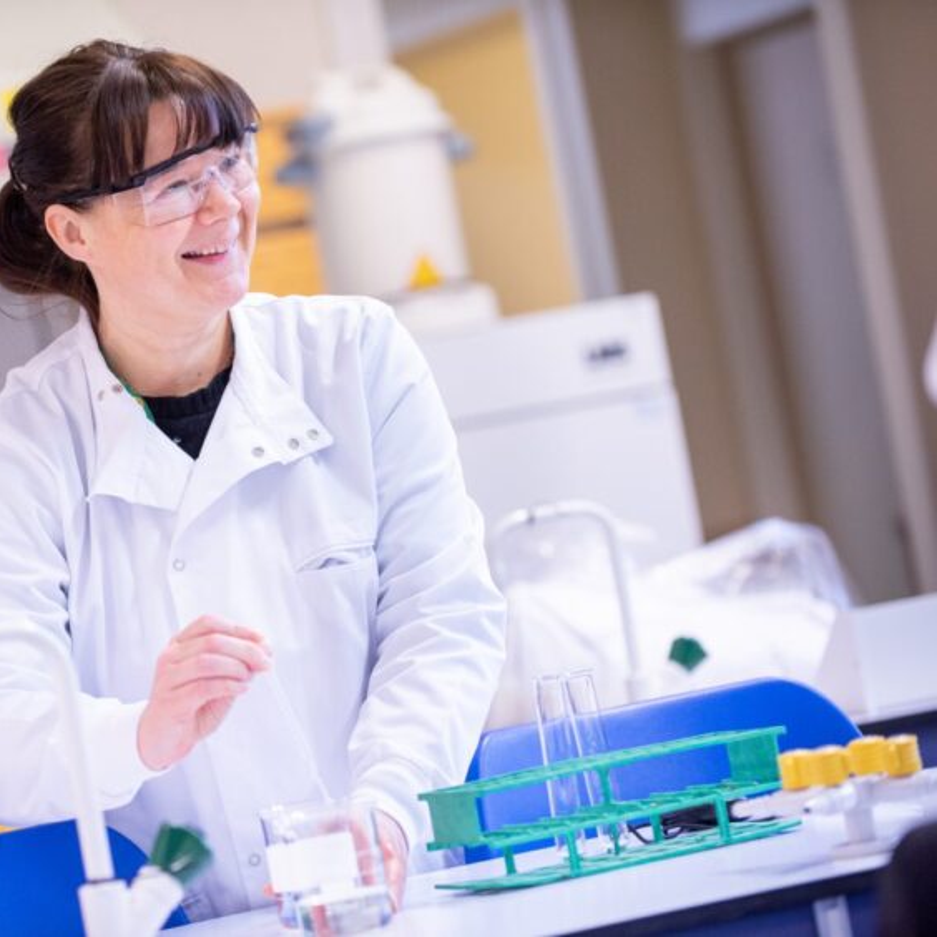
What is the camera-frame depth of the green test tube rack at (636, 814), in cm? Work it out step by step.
Opposite edges: (431, 847), (779, 776)
Actual size across the view ≈ 25.6 cm
Apparent size = sqrt((779 - 431)^2 + (847 - 776)^2) = 355 px
Focal length ≈ 3370 px
Distance from the camera = focal length * actual size / apparent size = 3370 * 25.6 / 355 = 243.0 cm
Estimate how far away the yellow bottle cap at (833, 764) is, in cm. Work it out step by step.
Opposite edges: (810, 766), (851, 766)
Actual size across the view ≈ 2.9 cm
Apparent size = 851 - 810 = 41 px
Distance from the camera = focal length * actual size / apparent size = 3370 * 2.9 / 41 = 238.4 cm
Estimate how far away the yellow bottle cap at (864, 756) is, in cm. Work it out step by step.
Opposite edges: (847, 756), (887, 756)
Actual size across the view ≈ 2.8 cm
Apparent size = 887 - 847 = 40 px
Distance from the camera = focal length * actual size / apparent size = 3370 * 2.8 / 40 = 235.9 cm
